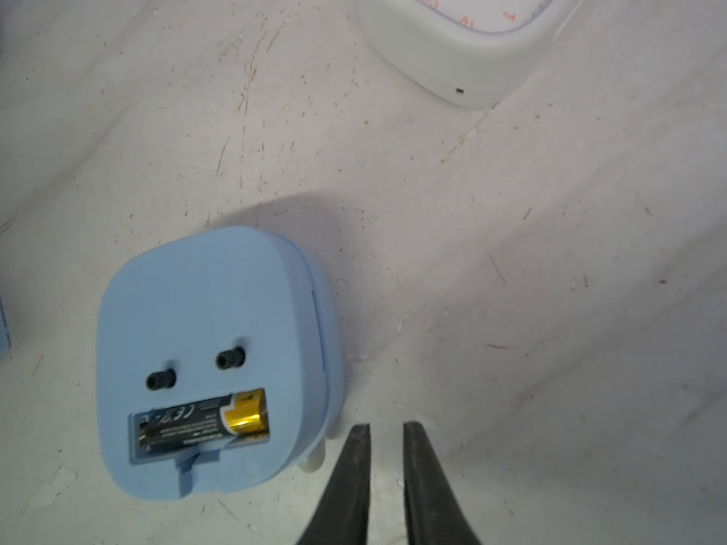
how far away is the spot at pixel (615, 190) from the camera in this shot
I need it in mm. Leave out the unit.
119
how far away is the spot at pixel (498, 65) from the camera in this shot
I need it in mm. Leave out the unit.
109
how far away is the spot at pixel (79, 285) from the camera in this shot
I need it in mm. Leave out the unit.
191
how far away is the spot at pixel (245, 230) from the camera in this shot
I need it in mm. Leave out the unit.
120
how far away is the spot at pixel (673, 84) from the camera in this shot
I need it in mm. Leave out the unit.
118
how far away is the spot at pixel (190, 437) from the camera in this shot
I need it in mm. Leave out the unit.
118
